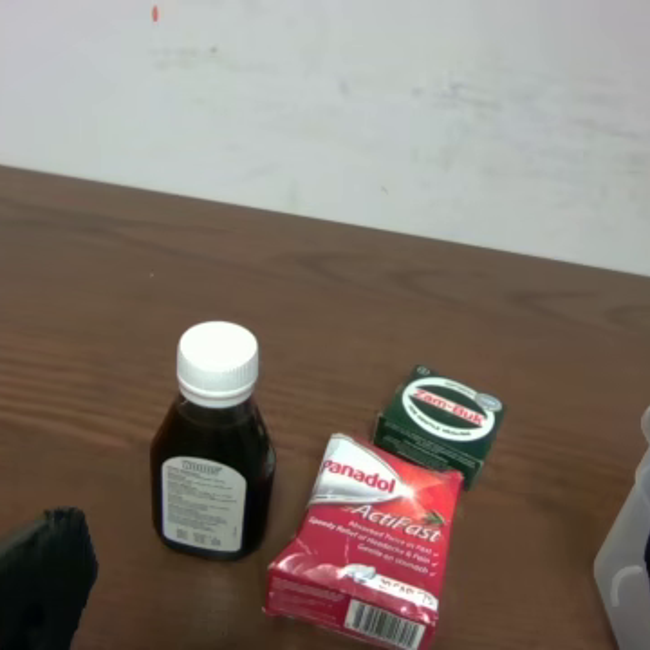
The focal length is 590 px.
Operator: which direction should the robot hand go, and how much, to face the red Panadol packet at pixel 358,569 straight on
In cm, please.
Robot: 0 to the right, 12 down
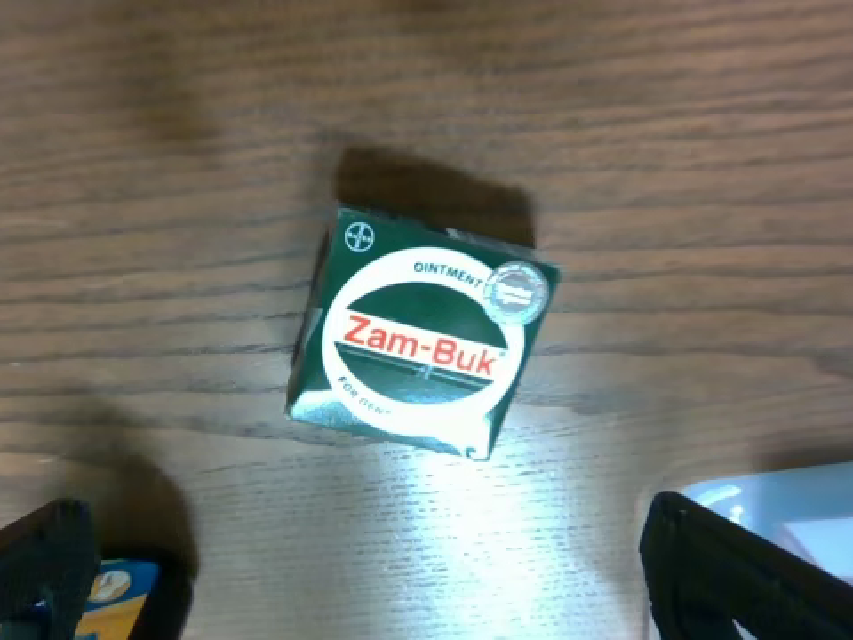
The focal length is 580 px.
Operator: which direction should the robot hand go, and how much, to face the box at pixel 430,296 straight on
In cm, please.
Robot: 2 to the right, 1 up
